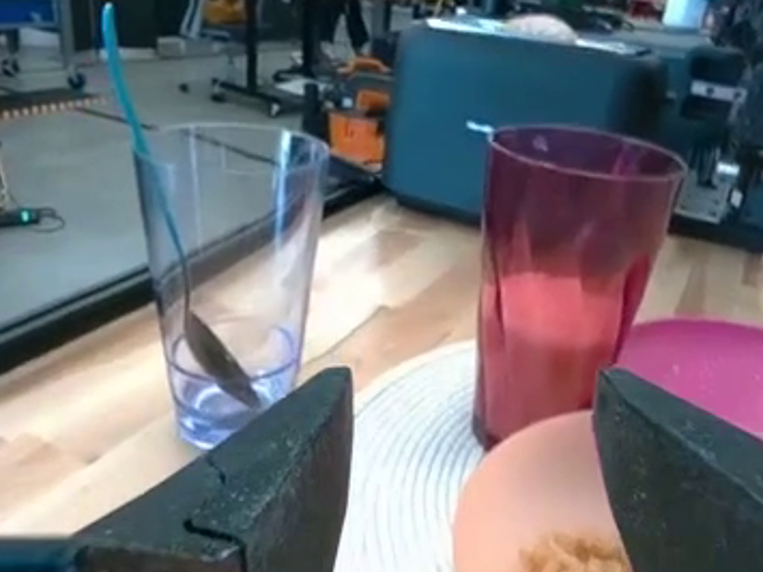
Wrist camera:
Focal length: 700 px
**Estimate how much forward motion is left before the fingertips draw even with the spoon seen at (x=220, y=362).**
Estimated 7.6 in.

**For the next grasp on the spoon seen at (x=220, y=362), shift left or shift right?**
Left, that's it.

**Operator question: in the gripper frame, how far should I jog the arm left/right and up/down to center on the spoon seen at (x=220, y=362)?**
Move 3.9 in to the left and 3.7 in down.

